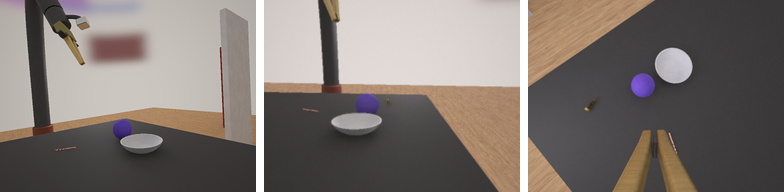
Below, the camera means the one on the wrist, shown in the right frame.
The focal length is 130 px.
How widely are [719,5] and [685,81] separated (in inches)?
13.47

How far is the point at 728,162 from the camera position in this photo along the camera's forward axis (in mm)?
387

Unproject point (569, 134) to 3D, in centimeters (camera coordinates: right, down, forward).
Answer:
(-23.7, 10.6, 36.2)

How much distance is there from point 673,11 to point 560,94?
18.40 inches

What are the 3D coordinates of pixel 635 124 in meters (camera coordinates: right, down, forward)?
(-0.061, 0.082, 0.385)

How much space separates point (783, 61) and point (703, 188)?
51.9 cm

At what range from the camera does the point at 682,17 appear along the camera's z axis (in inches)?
19.00

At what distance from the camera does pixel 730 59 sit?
46.5cm

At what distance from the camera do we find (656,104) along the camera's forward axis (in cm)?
40.4

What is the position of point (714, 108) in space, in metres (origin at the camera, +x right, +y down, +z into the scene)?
(0.187, 0.038, 0.420)

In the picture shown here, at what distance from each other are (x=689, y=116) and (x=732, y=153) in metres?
0.169

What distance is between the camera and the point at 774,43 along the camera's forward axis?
49.9cm

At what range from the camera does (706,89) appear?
43.1cm

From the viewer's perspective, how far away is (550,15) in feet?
3.785

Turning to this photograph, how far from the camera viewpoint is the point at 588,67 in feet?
1.340

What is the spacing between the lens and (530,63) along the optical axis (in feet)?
3.432

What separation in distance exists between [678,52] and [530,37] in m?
1.328
